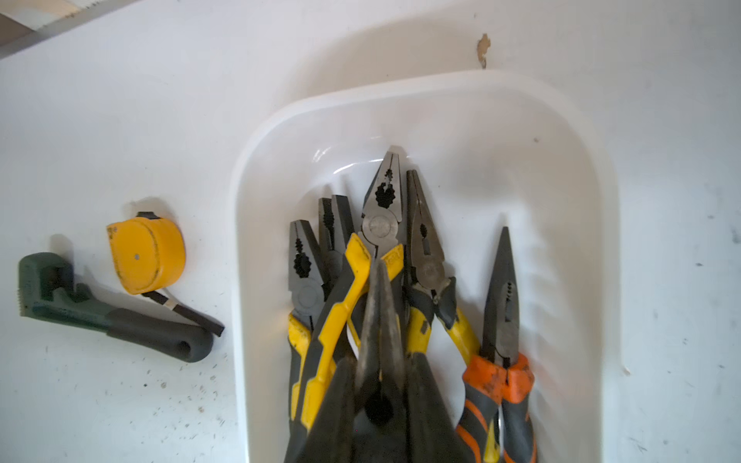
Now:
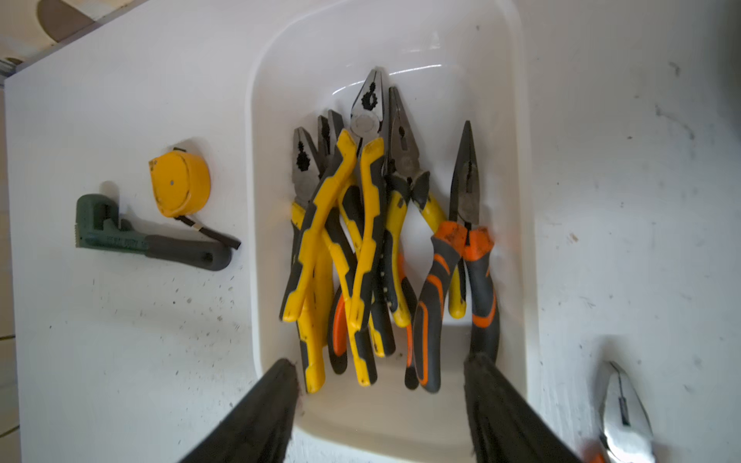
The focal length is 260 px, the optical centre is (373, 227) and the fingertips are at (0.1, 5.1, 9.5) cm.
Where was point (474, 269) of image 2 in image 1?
[512, 411]
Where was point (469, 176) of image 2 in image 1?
[508, 300]
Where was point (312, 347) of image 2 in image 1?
out of view
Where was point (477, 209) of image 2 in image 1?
[516, 337]
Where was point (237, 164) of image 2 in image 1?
[217, 235]
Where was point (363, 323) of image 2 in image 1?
out of view
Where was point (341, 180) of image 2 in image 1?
[352, 303]
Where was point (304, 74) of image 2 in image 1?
[302, 155]
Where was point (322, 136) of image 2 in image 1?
[324, 224]
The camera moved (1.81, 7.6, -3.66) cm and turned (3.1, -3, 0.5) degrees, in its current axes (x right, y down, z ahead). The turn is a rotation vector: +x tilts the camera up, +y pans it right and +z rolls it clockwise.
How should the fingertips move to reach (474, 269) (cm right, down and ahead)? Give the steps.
In image 1: (512, 411)
Lens distortion: small
Without the rotation = (512, 411) rotated by (-3.1, 3, -0.5) degrees = (538, 438)
Shift in y = 438 − 269 = 169 px
Pixels from centre = 438 − 227 = 211 px
Depth = (focal length × move down − pixels from centre × move ahead) ÷ shift = (260 × 7.6 − 211 × (-3.66)) ÷ 169 = (1976 − (-772.26)) ÷ 169 = 2748.26 ÷ 169 = 16.3 cm
Right of the camera = (x − centre x) × depth ÷ focal length = (474 − 373) × 16.3 ÷ 260 = 6.3 cm
Down from the camera = (y − centre y) × depth ÷ focal length = (269 − 227) × 16.3 ÷ 260 = 2.6 cm
Offset = (right, down, depth) − fingertips = (6.3, 2.6, 16.3) − (0.1, 5.1, 9.5) = (6.2, -2.5, 6.8) cm
Between the fingers? no
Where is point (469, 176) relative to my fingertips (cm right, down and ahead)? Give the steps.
In image 1: (508, 300)
Lens distortion: small
Without the rotation = (508, 300) rotated by (-3.1, 3, -0.5) degrees = (529, 317)
Shift in y = 317 − 176 = 141 px
Pixels from centre = 317 − 227 = 90 px
Depth = (focal length × move down − pixels from centre × move ahead) ÷ shift = (260 × 7.6 − 90 × (-3.66)) ÷ 141 = (1976 − (-329.4)) ÷ 141 = 2305.4 ÷ 141 = 16.4 cm
Right of the camera ≈ 6.0 cm
Down from the camera ≈ -3.0 cm
Offset = (right, down, depth) − fingertips = (6.0, -3.0, 16.4) − (0.1, 5.1, 9.5) = (5.9, -8.1, 6.9) cm
Between the fingers? no
